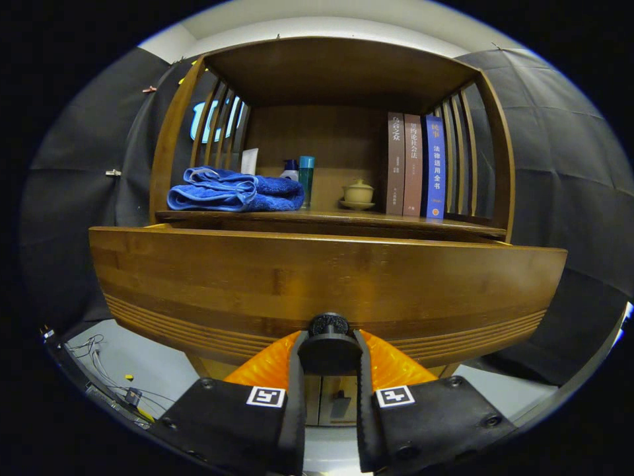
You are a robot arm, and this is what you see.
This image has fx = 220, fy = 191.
**What's the camera depth reading for the wide wooden drawer at <328, 283> in cm? Answer in JSON.**
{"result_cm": 13.3}

**Which one is less deep in the scene, the brown wooden worktop at <367, 221> or the spot at <325, 93>? Answer in JSON.**
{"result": "brown wooden worktop at <367, 221>"}

**Estimate how far from the lens the spot at <255, 112> is. In cm, please. Answer in JSON.**
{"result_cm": 54.8}

**Would the spot at <421, 171> be more than 90 cm from the camera in this shot? Answer in JSON.**
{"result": false}

**Give me the depth of the spot at <330, 291>. In cm, please. Answer in JSON.**
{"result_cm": 13.4}

**How far from the camera would you say the spot at <319, 291> is in cm? Answer in JSON.**
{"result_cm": 13.4}

**Checking: how far is the spot at <169, 342> from my camera right now in cm? Answer in JSON.**
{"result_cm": 14.4}

**How far away from the viewer does the spot at <267, 114> sit in cm? Answer in JSON.**
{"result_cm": 54.8}

